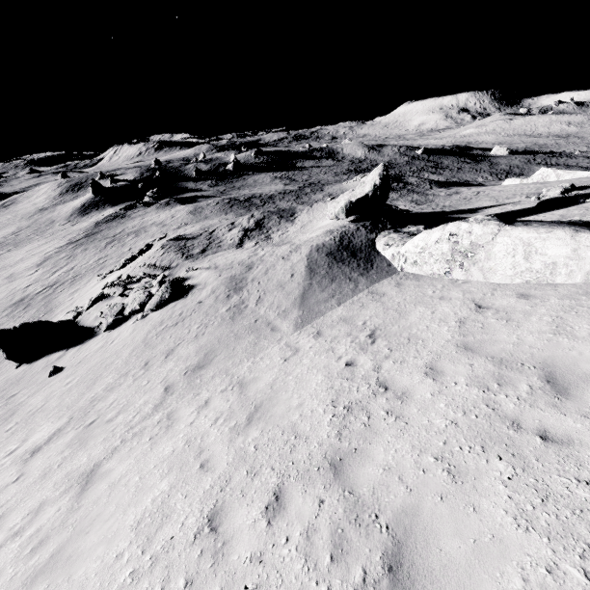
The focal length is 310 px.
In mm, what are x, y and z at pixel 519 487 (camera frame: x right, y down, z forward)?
(2889, 2476, 4029)

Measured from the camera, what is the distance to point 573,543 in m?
3.34

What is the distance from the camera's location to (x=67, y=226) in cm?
5561

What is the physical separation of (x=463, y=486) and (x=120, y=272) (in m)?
26.5

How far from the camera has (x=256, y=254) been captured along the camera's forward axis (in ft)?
68.2

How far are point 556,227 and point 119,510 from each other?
13.4 metres

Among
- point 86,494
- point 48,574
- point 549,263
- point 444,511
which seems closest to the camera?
point 444,511

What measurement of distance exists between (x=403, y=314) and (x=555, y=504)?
6318 mm

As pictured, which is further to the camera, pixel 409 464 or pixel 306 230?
pixel 306 230

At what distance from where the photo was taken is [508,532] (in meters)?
3.62

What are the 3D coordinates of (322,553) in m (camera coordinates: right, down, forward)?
(0.36, 3.39, 4.08)

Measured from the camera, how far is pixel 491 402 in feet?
17.9

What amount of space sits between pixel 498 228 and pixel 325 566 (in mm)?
10426

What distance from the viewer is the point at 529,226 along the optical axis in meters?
9.91

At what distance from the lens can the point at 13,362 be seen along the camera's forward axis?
726 inches

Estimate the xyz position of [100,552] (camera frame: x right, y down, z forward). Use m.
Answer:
(-3.32, 4.40, 5.28)

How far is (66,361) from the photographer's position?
1522 cm

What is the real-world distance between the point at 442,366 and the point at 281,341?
558 cm

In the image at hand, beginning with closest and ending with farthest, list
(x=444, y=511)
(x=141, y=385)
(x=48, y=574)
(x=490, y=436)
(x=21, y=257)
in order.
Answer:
(x=444, y=511) → (x=490, y=436) → (x=48, y=574) → (x=141, y=385) → (x=21, y=257)

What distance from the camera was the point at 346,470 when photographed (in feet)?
16.9

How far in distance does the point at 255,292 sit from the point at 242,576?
10857 mm

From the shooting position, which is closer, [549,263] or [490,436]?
[490,436]

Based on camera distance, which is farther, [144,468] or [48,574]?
[144,468]
